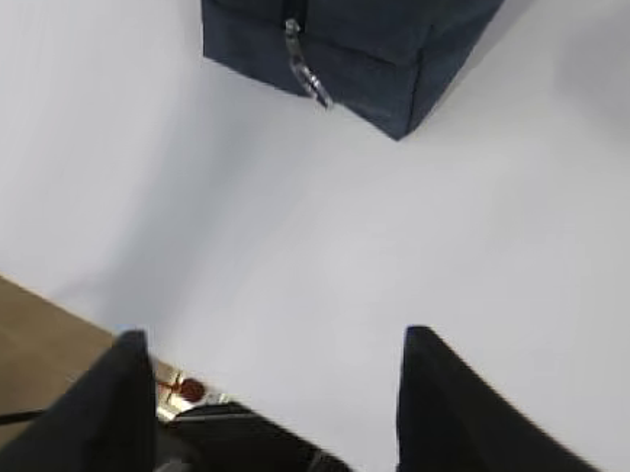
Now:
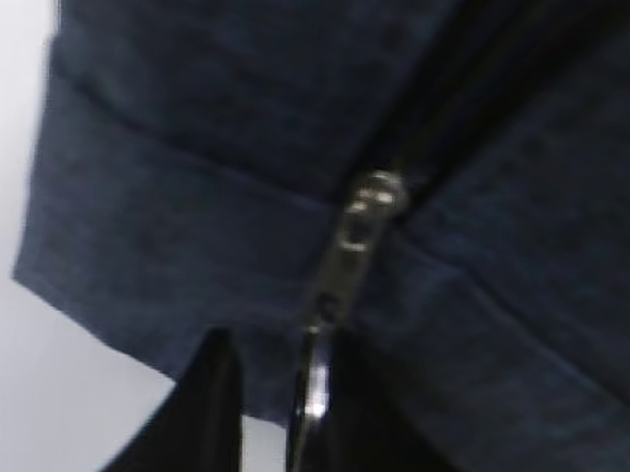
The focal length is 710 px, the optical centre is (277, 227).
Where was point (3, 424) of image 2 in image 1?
[223, 106]
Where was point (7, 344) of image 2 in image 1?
[218, 73]
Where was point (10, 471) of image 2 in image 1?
[230, 123]
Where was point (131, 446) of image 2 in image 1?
on the gripper
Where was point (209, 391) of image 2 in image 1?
on the gripper
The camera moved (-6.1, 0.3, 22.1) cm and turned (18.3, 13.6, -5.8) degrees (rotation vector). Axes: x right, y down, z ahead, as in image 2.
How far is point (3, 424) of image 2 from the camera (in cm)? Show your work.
Match in image 1: (223, 106)
Lens distortion: small
With the camera's turn undone = (223, 106) rotated by (-18.3, -13.6, 5.8) degrees = (48, 321)
Shift in y = 321 - 424 = -103 px
Pixels from centre = 321 - 227 = 94 px
Depth = (focal length × move down - pixels from centre × move ahead) / shift = (710 × 0.3 - 94 × 22.1) / (-103) = (213 - 2077.4) / (-103) = -1864.4 / (-103) = 18.1 cm
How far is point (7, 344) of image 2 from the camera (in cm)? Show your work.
Match in image 1: (218, 73)
Lens distortion: small
With the camera's turn undone = (218, 73) rotated by (-18.3, -13.6, 5.8) degrees = (48, 287)
Shift in y = 287 - 344 = -57 px
Pixels from centre = 287 - 227 = 60 px
Depth = (focal length × move down - pixels from centre × move ahead) / shift = (710 × 0.3 - 60 × 22.1) / (-57) = (213 - 1326) / (-57) = -1113 / (-57) = 19.5 cm
